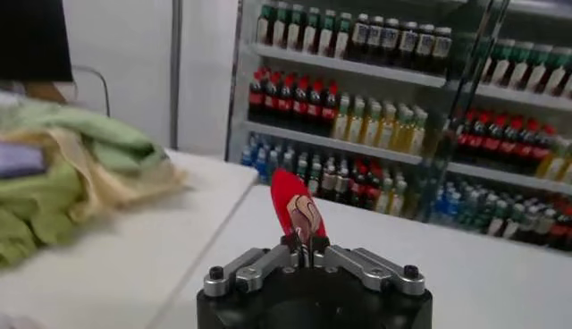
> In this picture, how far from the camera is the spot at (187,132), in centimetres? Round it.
Around 218 cm.
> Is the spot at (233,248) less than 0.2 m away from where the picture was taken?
no
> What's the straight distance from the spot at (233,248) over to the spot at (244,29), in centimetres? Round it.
~110 cm
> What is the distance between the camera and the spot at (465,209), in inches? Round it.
The depth is 56 in.
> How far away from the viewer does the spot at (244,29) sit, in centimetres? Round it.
129 cm, roughly.
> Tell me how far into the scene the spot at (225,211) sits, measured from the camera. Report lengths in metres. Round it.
0.57 m from the camera.
